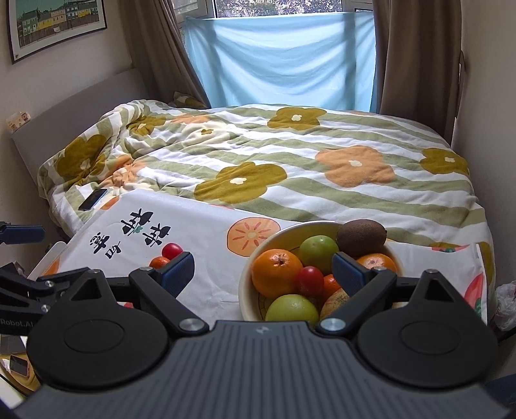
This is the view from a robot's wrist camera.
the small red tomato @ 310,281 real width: 3 centimeters
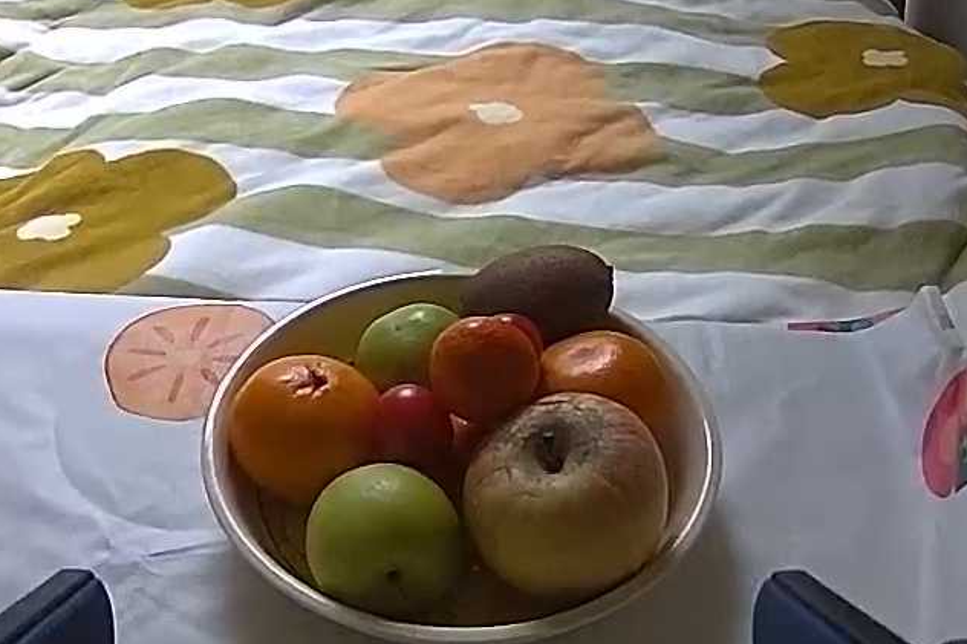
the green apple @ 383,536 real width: 6 centimeters
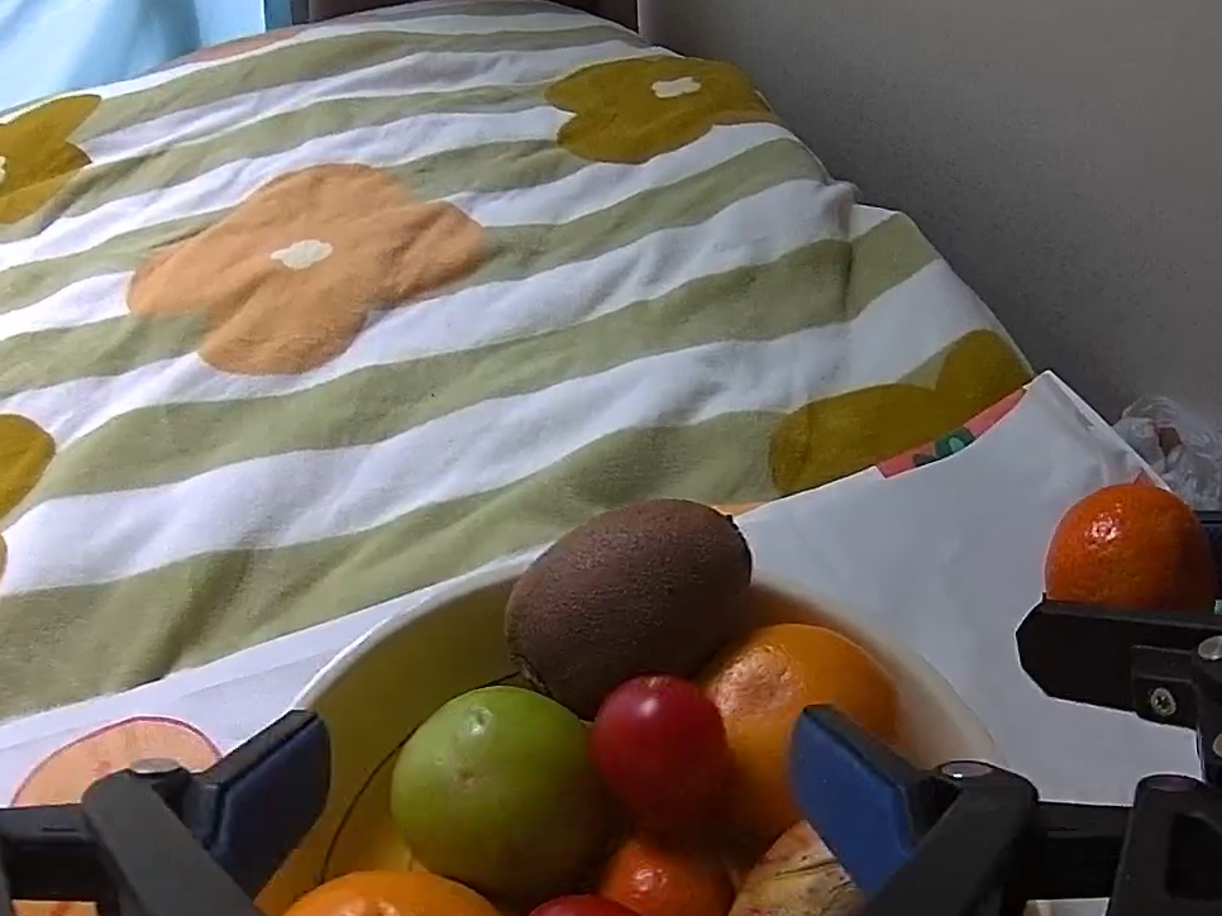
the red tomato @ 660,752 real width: 3 centimeters
